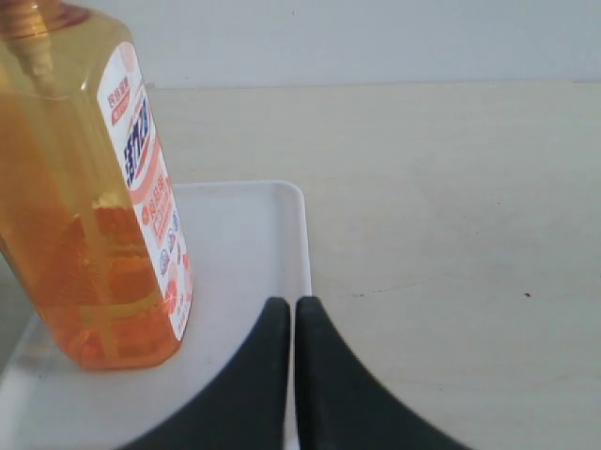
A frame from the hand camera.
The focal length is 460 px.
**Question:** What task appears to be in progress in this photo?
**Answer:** A bottle appears to be in the process of being placed on or picked up from a white tray.

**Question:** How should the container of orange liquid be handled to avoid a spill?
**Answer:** Grip it firmly and keep it upright.

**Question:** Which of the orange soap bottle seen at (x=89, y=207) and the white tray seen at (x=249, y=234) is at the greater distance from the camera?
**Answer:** the white tray

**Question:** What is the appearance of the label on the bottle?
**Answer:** The label is white with red and blue printed markings.

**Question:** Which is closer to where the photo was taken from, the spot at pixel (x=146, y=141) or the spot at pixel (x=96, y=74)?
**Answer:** the spot at pixel (x=96, y=74)

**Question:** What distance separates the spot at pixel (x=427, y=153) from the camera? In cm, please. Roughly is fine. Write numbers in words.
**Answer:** fifty-two centimetres

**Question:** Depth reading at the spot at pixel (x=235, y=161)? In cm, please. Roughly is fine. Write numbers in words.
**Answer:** fifty-three centimetres

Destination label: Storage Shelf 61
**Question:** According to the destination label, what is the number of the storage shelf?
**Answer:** Shelf 61

